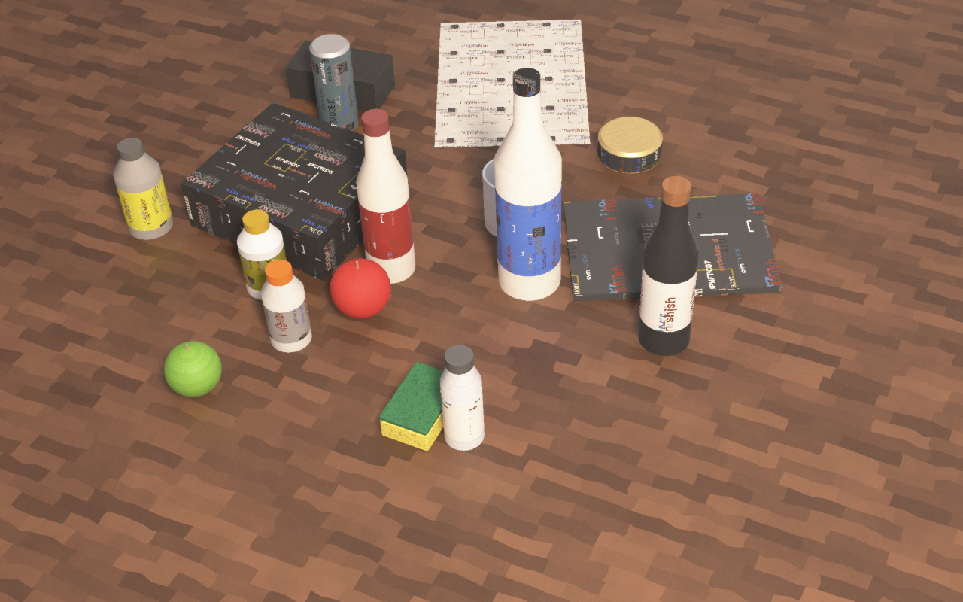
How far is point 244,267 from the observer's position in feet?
5.520

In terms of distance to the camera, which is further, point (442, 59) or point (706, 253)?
point (442, 59)

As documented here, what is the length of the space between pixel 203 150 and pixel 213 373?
1.490 ft

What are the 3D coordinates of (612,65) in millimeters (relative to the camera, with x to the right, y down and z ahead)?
(188, -339, 2025)

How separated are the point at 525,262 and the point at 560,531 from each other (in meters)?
0.345

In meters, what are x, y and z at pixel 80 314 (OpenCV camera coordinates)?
(-0.485, 0.016, 1.701)

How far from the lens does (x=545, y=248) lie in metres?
1.638

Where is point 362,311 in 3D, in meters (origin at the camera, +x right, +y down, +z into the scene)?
(-0.139, 0.013, 1.645)

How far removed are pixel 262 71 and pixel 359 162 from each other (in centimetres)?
35.5

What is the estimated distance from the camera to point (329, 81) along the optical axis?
1863 mm

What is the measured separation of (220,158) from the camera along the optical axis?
1.789 metres

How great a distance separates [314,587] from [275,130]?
0.662 meters

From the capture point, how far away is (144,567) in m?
1.438

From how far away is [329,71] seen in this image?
1.851 metres

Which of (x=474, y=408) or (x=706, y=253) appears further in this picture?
(x=706, y=253)

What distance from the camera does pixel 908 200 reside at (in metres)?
1.796

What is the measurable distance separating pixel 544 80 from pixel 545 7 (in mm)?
184

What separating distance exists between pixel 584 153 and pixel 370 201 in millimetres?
378

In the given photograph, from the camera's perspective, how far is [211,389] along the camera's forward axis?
5.207ft

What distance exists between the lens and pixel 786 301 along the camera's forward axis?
1.676m

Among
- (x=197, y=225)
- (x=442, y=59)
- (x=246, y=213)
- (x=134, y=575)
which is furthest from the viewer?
(x=442, y=59)

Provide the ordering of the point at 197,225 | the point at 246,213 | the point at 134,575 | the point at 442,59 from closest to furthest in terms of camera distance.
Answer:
the point at 134,575, the point at 246,213, the point at 197,225, the point at 442,59

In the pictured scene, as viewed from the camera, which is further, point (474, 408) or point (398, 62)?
point (398, 62)
